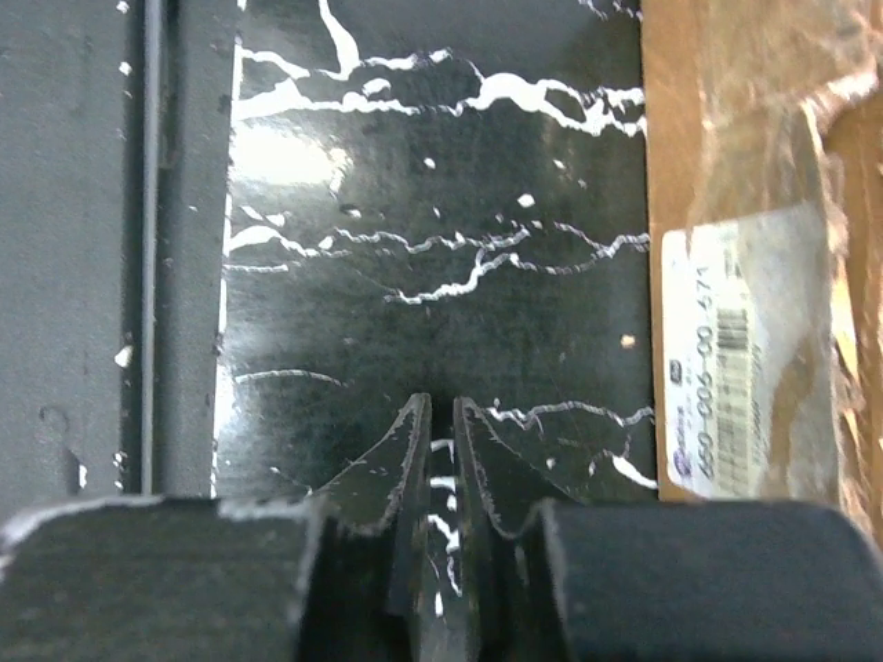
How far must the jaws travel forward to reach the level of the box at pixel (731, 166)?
1.4 inches
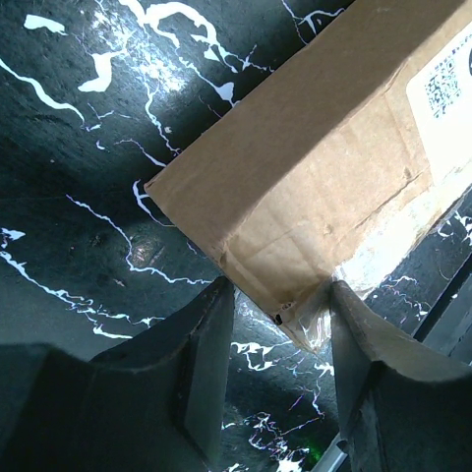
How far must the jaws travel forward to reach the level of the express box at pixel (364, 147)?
0.8 inches
